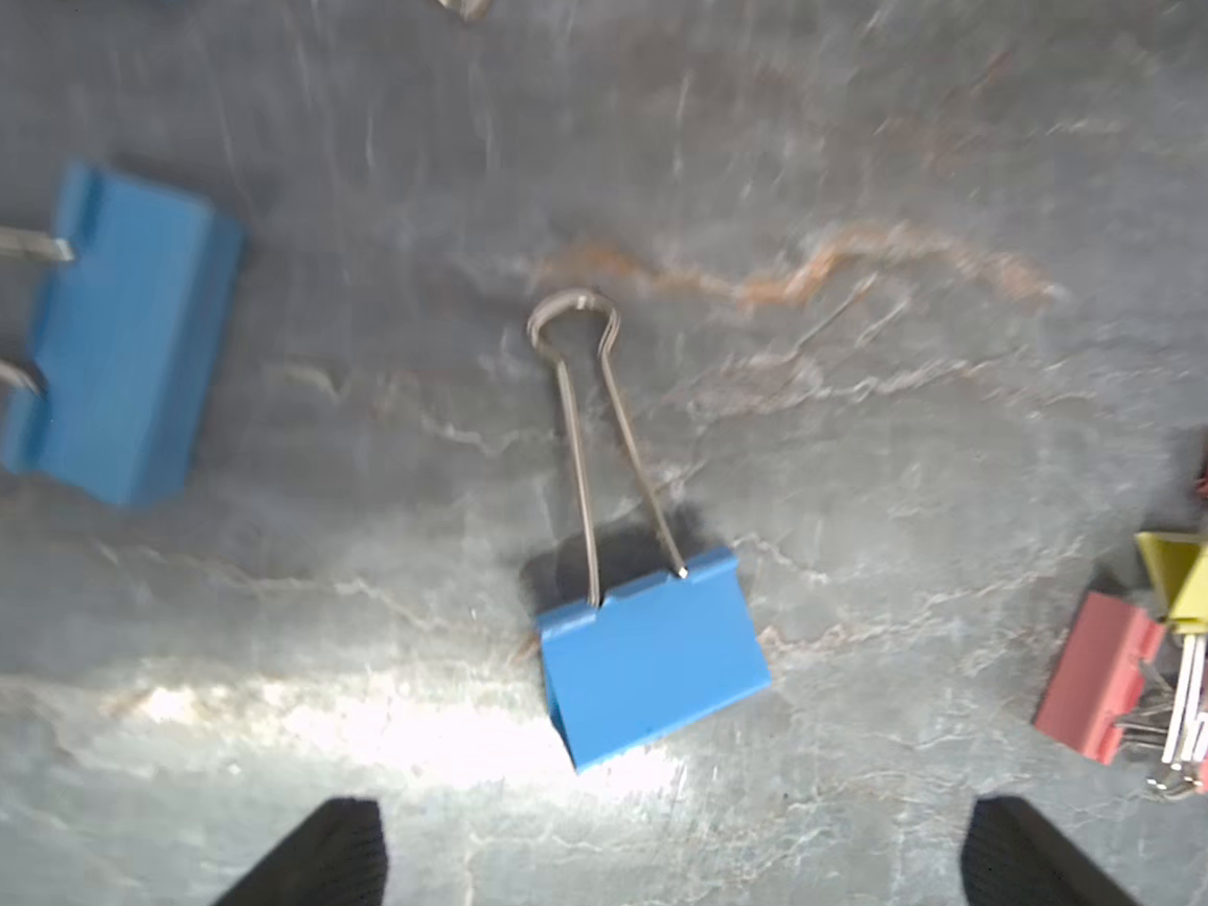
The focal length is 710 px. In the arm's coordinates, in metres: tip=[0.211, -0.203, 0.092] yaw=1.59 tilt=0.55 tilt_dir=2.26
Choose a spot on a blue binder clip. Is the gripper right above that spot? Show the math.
Blue binder clip: at (648, 656)
Where the gripper would land: (511, 613)
Gap right in the image ≈ 0.028 m
Gap up in the image ≈ -0.008 m
Image right, in the arm's axes = (cos(yaw), sin(yaw)) = (cos(1.59), sin(1.59)) = (-0.019, 1.000)
Image up, in the arm's axes = (-sin(yaw), cos(yaw)) = (-1.000, -0.019)
Move = gap right * image right + gap up * image up = 0.028 * (-0.019, 1.000) + (-0.008) * (-1.000, -0.019) = (0.007, 0.028) m
Target = tip + move = (0.211, -0.203) + (0.007, 0.028) = (0.218, -0.175) m
Distance to move = sqrt(0.007^2 + 0.028^2) = 0.029 m
Lined up (within 0.02 m)? 0.029 >= 0.02, so no
